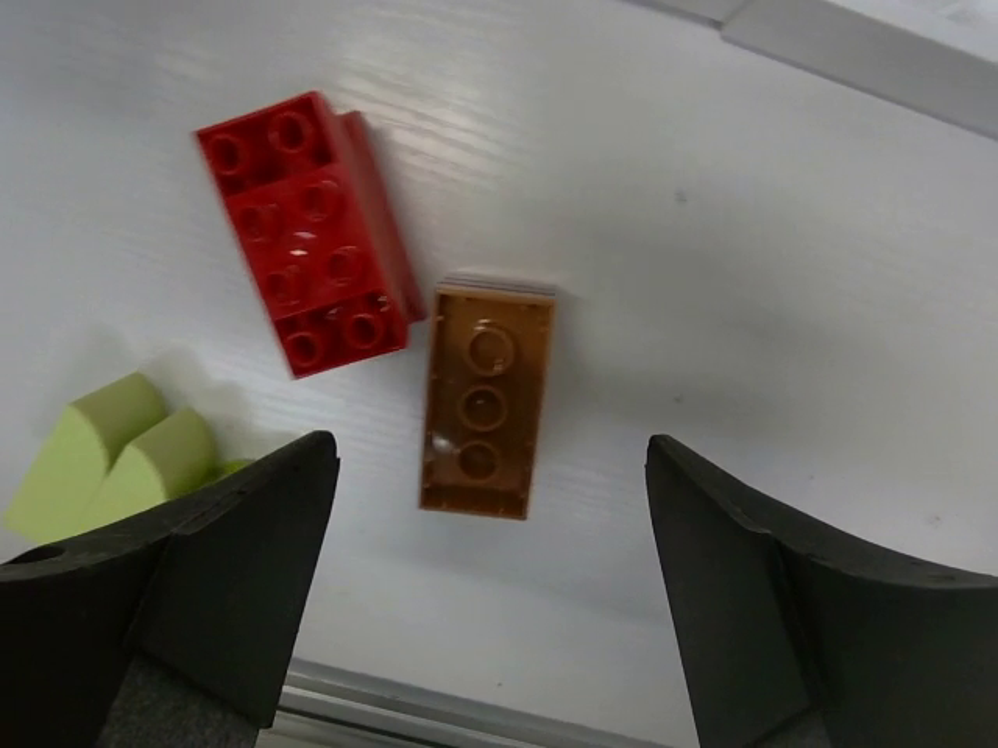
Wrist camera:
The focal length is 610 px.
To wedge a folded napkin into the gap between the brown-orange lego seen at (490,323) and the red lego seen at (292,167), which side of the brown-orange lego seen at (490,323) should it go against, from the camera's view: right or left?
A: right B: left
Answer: B
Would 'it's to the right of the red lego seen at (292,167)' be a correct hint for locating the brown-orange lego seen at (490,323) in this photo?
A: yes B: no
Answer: A
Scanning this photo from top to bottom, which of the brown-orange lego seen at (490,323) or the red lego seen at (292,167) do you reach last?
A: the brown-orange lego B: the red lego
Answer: A
